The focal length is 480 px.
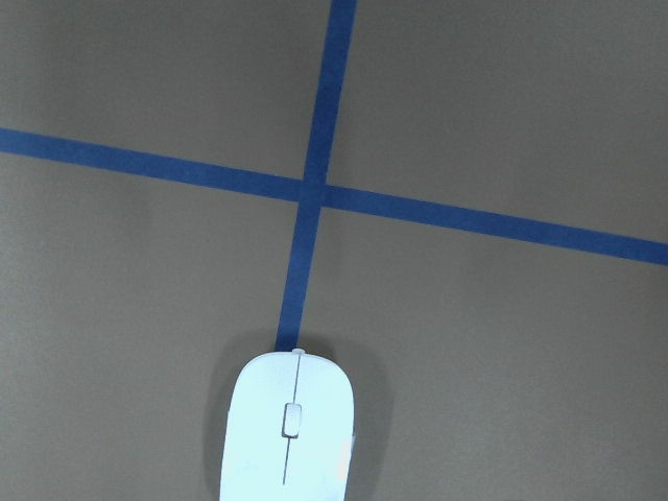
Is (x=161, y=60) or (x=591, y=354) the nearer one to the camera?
(x=161, y=60)

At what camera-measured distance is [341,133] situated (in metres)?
0.205

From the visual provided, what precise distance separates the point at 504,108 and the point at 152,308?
17.8cm

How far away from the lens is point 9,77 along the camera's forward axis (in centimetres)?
19.6

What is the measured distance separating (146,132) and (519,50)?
0.158 metres

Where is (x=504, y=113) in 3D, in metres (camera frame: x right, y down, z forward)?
(0.072, -0.059, 0.204)

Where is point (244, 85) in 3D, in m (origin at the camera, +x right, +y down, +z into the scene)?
(-0.037, -0.069, 0.200)

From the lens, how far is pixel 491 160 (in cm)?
20.8

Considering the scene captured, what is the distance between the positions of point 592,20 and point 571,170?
2.38 inches

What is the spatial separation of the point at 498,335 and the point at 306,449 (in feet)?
0.335

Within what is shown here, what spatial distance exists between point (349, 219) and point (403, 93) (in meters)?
0.058

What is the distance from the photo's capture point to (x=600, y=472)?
24.4cm

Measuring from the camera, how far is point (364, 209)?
0.698 ft

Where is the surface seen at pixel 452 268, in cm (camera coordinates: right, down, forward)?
(5.4, 0.7, 21.9)

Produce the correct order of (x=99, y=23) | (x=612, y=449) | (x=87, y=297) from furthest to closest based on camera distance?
(x=612, y=449)
(x=87, y=297)
(x=99, y=23)

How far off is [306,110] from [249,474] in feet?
0.527

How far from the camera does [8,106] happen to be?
0.199 m

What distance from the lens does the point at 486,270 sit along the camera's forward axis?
22.0 centimetres

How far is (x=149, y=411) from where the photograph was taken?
233 millimetres

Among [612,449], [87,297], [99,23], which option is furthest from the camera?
[612,449]

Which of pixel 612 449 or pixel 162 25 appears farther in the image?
pixel 612 449

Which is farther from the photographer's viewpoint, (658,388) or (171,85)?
(658,388)

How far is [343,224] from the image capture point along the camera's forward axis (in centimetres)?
21.4
